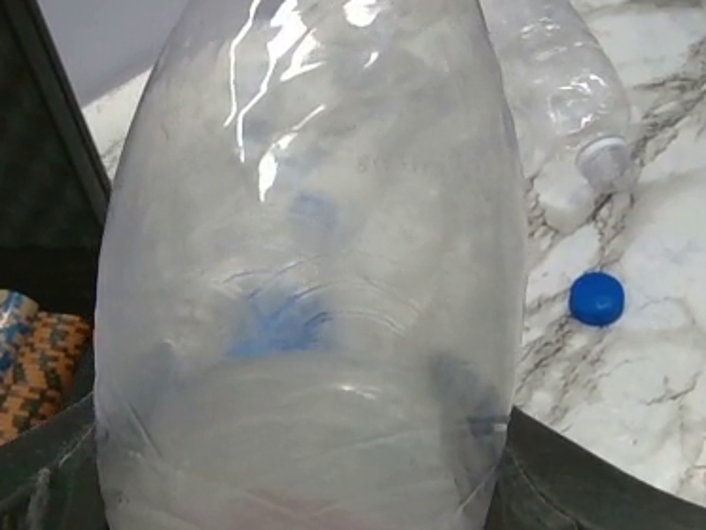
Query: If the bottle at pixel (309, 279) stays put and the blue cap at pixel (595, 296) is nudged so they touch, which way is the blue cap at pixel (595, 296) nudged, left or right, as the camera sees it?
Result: Left
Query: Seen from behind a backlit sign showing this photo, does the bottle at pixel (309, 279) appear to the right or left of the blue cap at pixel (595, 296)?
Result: Right
